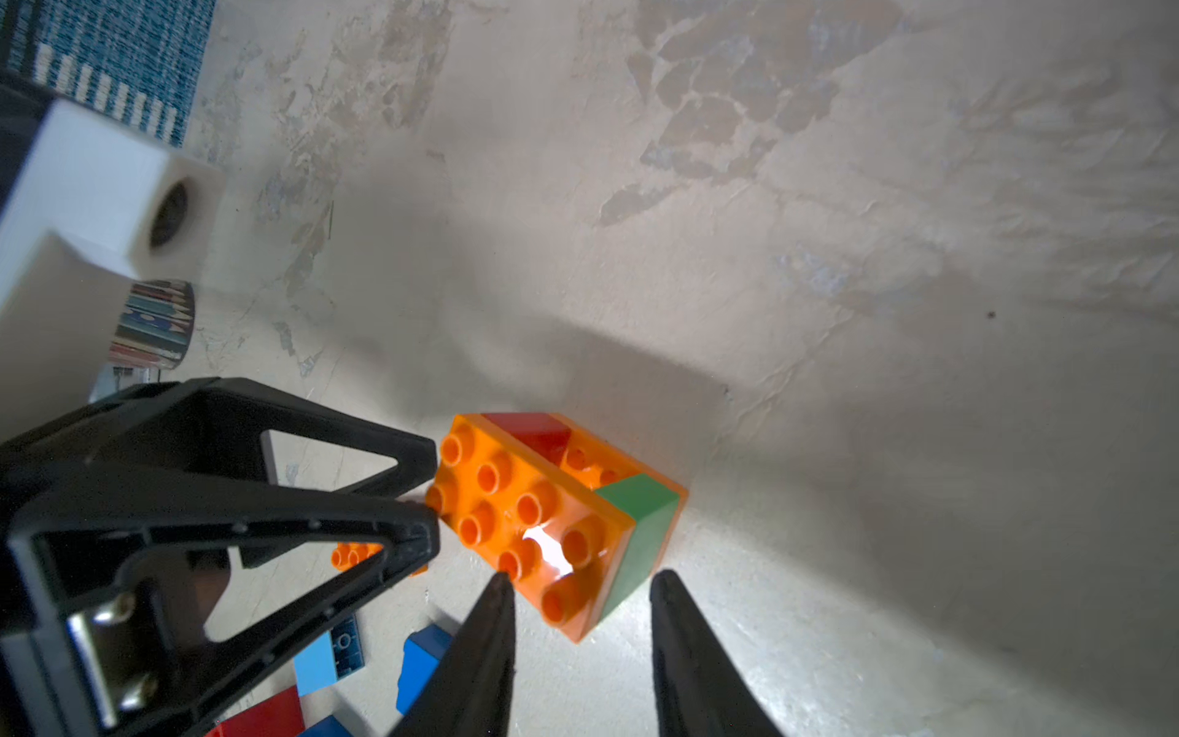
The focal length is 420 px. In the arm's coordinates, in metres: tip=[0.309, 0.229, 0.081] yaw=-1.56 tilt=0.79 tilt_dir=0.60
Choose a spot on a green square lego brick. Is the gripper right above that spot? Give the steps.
Green square lego brick: pixel (657, 510)
Going straight down, the gripper lands at: (623, 576)
Error right in the image ≈ 0.003 m
Error up in the image ≈ 0.014 m
Image right, in the arm's axes = (cos(yaw), sin(yaw)) = (cos(-1.56), sin(-1.56)) = (0.011, -1.000)
Image up, in the arm's axes = (-sin(yaw), cos(yaw)) = (1.000, 0.011)
Move = error right · image right + error up · image up = 0.003 · (0.011, -1.000) + 0.014 · (1.000, 0.011) = (0.014, -0.003) m
New position = tip + move = (0.309, 0.229) + (0.014, -0.003) = (0.323, 0.226) m
Length of the move = √(0.014² + (-0.003)²) = 0.014 m
Lined up (within 0.02 m)? 0.014 < 0.02, so yes
